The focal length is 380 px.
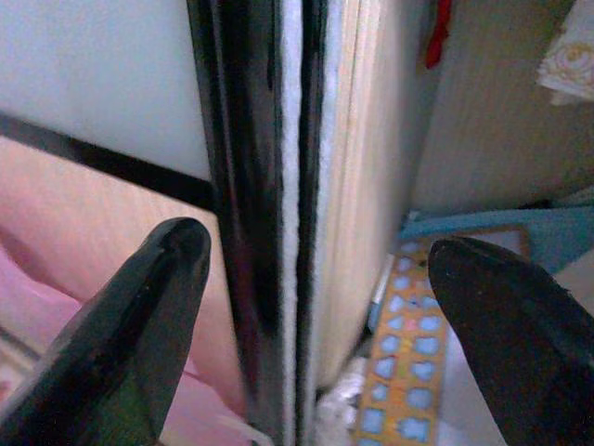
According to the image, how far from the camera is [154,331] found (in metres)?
0.065

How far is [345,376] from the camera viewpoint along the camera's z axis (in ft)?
1.756

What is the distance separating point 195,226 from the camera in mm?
95

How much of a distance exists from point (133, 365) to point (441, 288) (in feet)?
0.244

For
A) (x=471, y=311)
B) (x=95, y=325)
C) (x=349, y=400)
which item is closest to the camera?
(x=95, y=325)

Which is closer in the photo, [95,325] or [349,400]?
[95,325]

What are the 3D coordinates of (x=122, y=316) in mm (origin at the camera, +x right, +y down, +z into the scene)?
(-29, 15, 62)

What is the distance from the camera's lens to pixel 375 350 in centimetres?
54.9

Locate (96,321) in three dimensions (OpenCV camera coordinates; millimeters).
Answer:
(-33, 16, 61)

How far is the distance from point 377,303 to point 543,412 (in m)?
0.552

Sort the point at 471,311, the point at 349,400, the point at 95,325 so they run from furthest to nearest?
the point at 349,400
the point at 471,311
the point at 95,325

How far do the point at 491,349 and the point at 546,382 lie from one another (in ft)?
0.051

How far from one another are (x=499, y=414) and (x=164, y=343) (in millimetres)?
68

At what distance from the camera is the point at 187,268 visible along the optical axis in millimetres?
80

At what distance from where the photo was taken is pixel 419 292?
0.594 meters

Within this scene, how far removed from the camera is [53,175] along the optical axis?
0.826 ft

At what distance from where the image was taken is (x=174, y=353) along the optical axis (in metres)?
0.077

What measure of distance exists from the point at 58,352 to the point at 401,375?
1.707 ft

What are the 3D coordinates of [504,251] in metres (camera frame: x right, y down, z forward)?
(0.045, 0.006, 0.082)

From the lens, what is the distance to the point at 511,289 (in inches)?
2.69

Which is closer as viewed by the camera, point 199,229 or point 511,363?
point 511,363

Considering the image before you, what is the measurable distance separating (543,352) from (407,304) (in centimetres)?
55.2

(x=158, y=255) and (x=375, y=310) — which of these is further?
(x=375, y=310)
